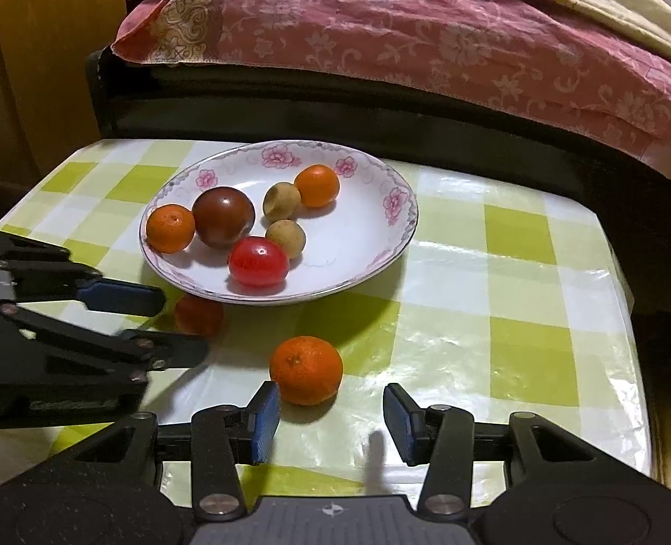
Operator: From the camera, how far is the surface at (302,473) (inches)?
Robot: 6.3 in
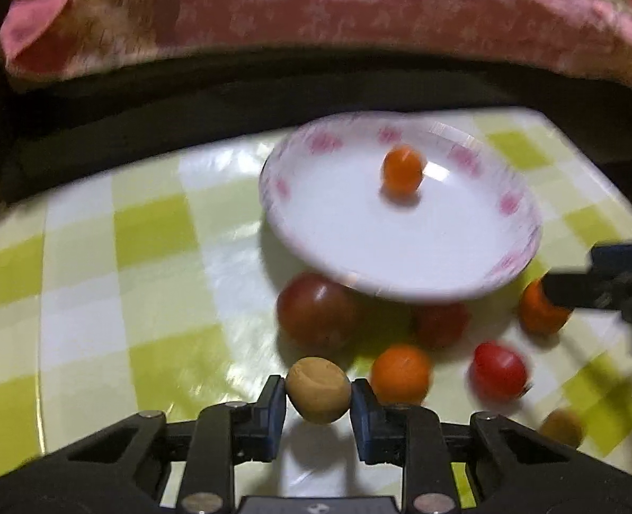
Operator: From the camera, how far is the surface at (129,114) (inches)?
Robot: 10.6 in
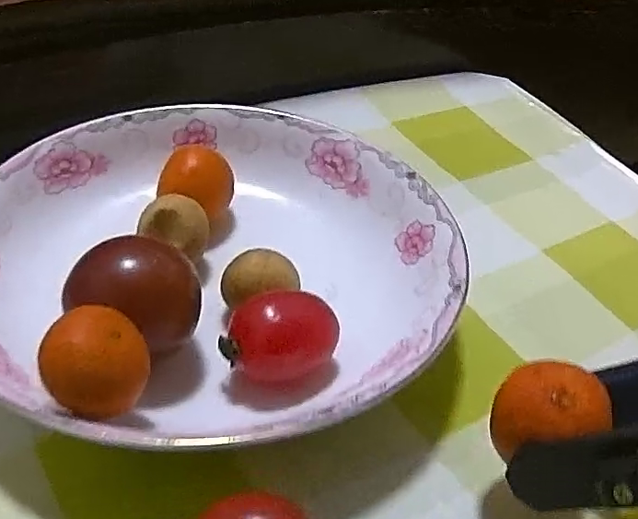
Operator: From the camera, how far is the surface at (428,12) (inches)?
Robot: 15.4 in
